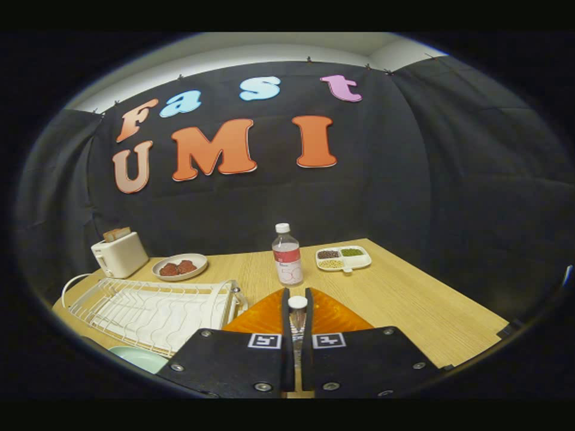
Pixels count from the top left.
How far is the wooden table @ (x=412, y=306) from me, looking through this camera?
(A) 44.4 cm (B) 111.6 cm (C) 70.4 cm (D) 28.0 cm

D

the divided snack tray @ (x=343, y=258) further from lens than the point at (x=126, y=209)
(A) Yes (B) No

B

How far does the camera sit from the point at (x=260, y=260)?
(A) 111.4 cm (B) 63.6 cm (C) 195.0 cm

B

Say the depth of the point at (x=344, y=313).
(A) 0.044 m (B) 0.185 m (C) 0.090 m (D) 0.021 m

C

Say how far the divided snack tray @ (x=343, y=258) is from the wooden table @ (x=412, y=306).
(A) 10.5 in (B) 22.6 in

A

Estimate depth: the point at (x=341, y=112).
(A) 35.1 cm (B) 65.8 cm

B

